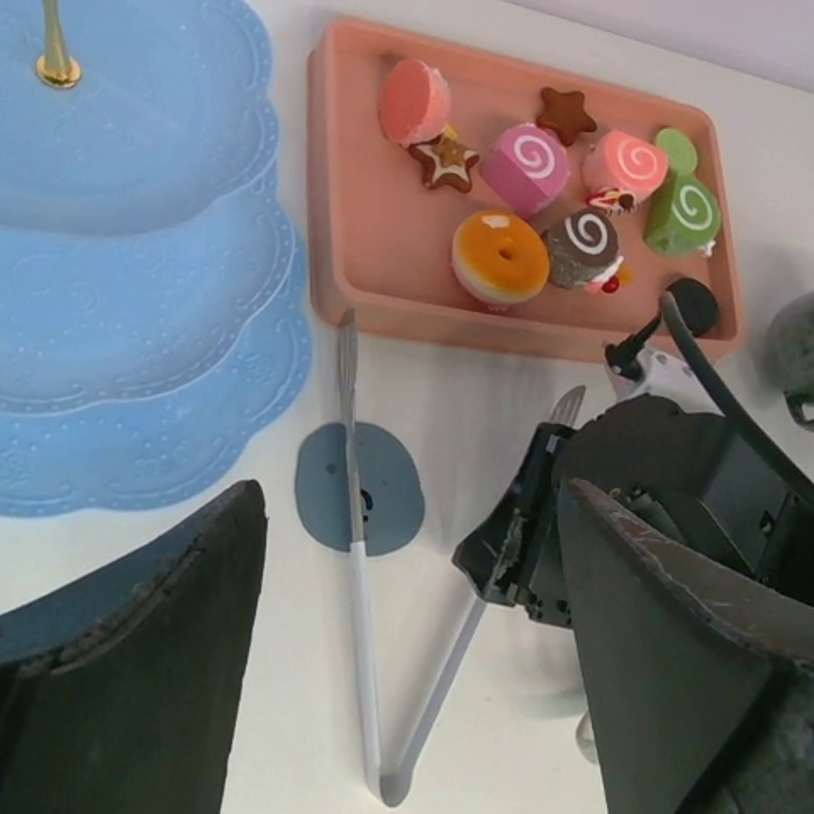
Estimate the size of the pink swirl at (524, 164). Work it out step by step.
True size ≈ 5.9 cm
Edges: (499, 138), (556, 196)
Size in pixels = √((556 − 499)² + (196 − 138)²) = 81 px
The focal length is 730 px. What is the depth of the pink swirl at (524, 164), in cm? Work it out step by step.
Distance from the camera = focal length × true size / size in pixels = 730 × 5.9 / 81 = 53.2 cm
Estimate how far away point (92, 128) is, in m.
0.256
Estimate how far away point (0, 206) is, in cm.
23.0
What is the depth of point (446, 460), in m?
0.493
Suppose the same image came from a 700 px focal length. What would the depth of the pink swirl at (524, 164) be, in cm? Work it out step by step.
Distance from the camera = focal length × true size / size in pixels = 700 × 5.9 / 81 = 51.0 cm
